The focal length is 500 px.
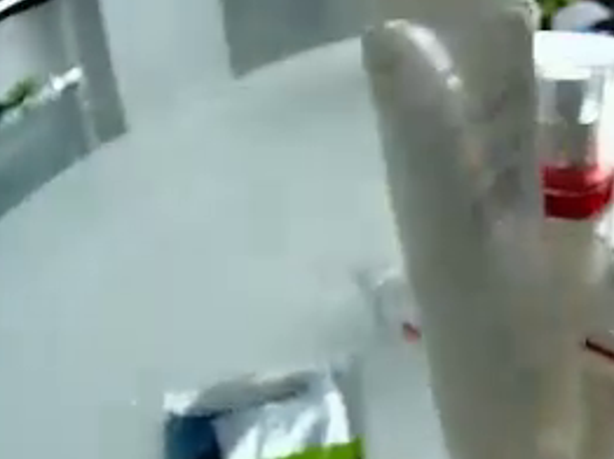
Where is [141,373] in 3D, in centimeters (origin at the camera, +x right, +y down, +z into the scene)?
(-11.9, 8.6, 32.1)

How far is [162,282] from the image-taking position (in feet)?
1.36

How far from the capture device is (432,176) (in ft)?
0.29

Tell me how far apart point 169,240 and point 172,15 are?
246.9 cm

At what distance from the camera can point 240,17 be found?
10.005 ft

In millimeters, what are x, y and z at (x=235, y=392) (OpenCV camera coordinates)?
(-45, 87, 274)

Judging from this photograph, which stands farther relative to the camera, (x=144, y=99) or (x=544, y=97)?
(x=144, y=99)

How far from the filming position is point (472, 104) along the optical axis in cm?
9.1

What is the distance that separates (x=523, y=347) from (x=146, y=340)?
0.30m

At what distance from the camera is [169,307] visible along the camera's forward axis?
0.38 m

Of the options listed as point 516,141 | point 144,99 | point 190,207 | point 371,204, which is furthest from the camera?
point 144,99

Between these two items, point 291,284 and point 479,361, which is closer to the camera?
point 479,361

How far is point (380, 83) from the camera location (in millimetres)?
80

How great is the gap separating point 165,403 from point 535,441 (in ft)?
0.74

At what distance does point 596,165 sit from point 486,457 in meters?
0.10

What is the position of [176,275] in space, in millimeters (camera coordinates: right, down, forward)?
(-113, 32, 417)

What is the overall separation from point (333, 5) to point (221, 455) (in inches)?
111.77

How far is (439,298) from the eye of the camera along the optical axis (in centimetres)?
10.4

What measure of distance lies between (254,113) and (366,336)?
0.60m

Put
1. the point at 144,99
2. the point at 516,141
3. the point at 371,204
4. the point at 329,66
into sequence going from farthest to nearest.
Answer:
the point at 144,99
the point at 329,66
the point at 371,204
the point at 516,141

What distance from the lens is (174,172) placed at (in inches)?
26.09

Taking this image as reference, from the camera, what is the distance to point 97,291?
1.461ft

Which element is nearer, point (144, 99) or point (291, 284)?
point (291, 284)
